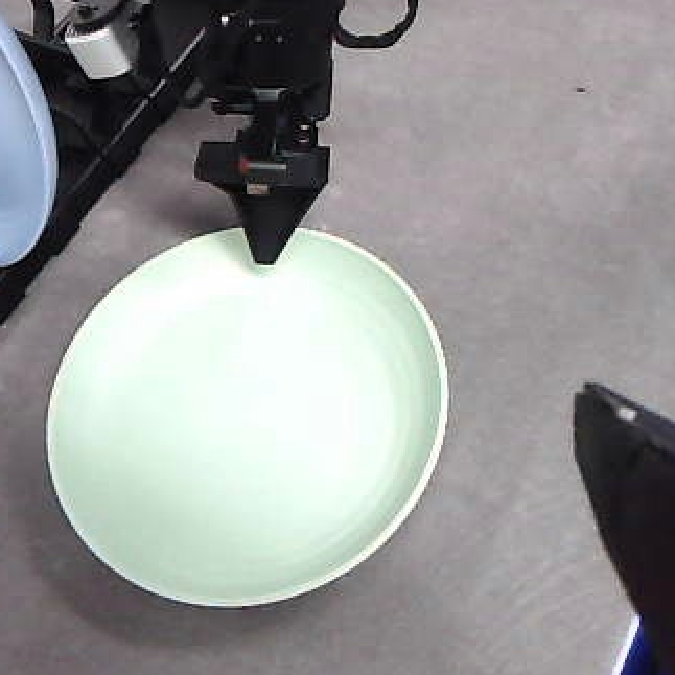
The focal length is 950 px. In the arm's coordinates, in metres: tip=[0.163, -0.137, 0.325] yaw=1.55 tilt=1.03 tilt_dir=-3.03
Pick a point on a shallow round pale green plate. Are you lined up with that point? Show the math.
Shallow round pale green plate: at (249, 414)
Going straight down, the gripper lands: below the image
Gap right in the image ≈ -0.074 m
Gap up in the image ≈ 0.158 m
Image right, in the arm's axes = (cos(yaw), sin(yaw)) = (cos(1.55), sin(1.55)) = (0.021, 1.000)
Image up, in the arm's axes = (-sin(yaw), cos(yaw)) = (-1.000, 0.021)
Move = gap right × image right + gap up × image up = -0.074 × (0.021, 1.000) + 0.158 × (-1.000, 0.021) = (-0.160, -0.071) m
Target = tip + move = (0.163, -0.137) + (-0.160, -0.071) = (0.003, -0.208) m
Distance to move = √((-0.160)² + (-0.071)²) = 0.175 m
Lined up (within 0.02 m)? 0.175 ≥ 0.02, so no
